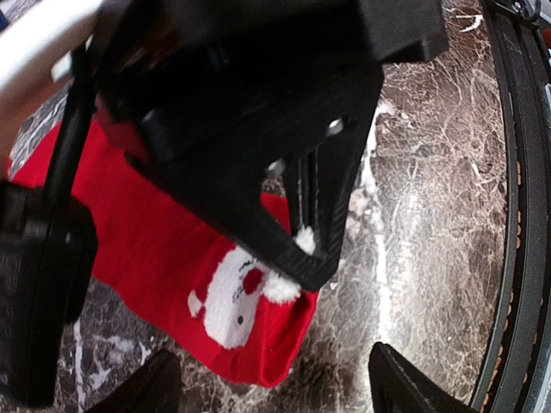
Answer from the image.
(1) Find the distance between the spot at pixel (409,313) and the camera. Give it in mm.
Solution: Around 131 millimetres.
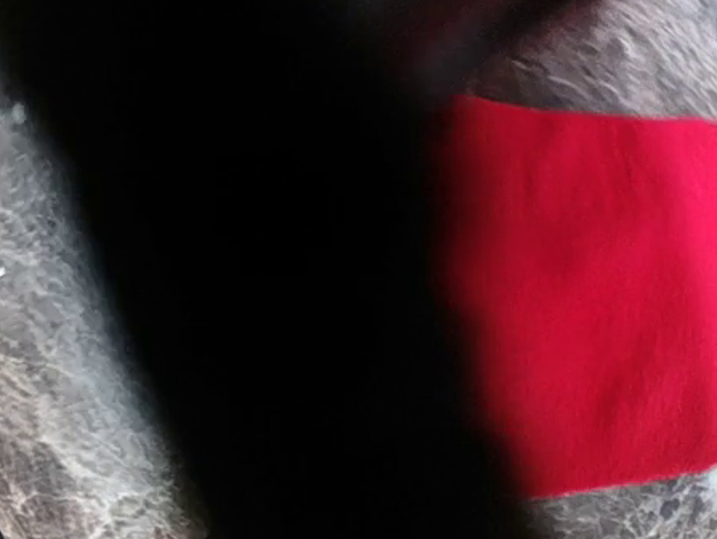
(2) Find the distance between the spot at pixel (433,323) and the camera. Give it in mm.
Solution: Around 104 millimetres.
